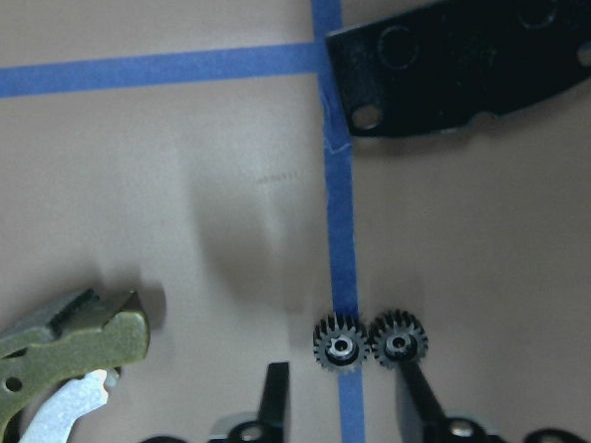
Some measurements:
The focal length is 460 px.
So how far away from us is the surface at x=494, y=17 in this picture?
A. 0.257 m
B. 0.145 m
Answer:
B
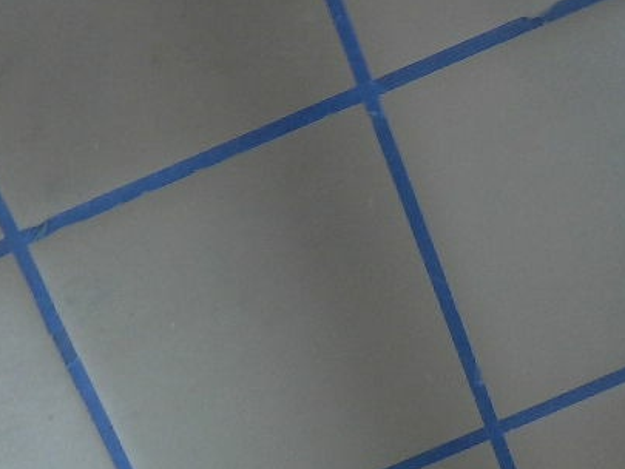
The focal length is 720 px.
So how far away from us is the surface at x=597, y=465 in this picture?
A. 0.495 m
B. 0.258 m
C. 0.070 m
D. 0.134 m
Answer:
A
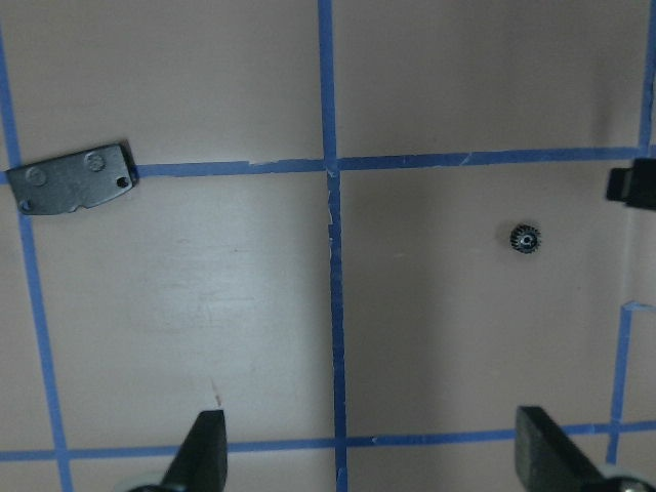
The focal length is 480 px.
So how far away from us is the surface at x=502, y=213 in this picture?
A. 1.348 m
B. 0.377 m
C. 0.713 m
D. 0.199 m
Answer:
B
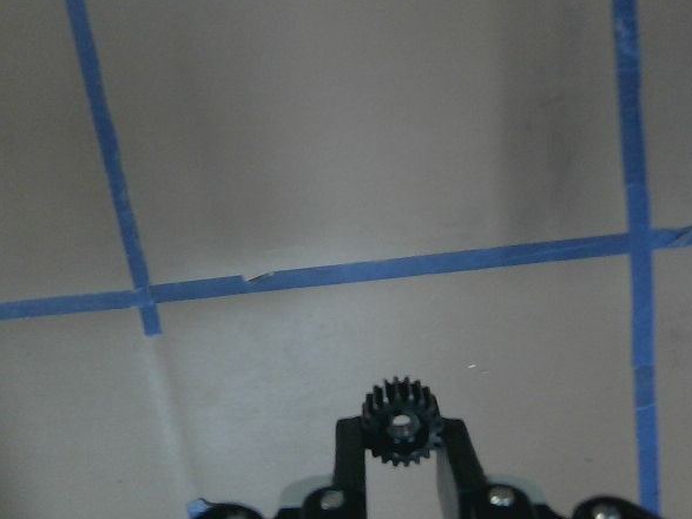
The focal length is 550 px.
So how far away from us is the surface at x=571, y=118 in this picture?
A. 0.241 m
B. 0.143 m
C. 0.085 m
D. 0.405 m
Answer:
A
